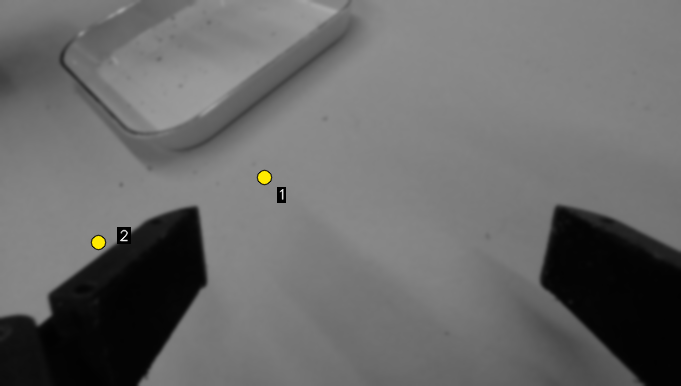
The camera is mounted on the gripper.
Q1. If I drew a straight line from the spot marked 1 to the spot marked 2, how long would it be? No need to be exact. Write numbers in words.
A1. three inches

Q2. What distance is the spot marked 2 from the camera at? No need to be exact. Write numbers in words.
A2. six inches

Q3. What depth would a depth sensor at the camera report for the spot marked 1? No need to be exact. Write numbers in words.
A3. six inches

